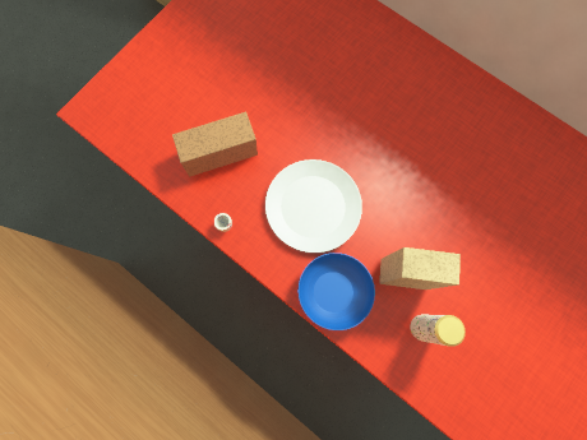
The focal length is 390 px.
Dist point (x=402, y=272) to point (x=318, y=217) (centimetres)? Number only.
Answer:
23.7
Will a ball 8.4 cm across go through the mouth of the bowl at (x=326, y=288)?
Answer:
yes
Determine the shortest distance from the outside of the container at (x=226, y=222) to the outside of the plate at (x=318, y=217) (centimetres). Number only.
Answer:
7.6
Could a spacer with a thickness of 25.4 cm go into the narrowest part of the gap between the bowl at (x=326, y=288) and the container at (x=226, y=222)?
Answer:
no
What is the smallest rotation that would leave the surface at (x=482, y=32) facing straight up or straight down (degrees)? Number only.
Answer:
90
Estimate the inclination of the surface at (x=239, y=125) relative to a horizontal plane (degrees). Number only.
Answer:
0
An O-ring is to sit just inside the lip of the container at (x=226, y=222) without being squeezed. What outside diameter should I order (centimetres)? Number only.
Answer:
2.8
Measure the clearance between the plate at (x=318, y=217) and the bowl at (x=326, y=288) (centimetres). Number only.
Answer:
1.5
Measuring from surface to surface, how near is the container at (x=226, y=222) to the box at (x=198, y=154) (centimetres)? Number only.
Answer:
11.3
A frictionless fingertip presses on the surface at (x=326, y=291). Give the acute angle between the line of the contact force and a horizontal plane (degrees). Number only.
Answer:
90
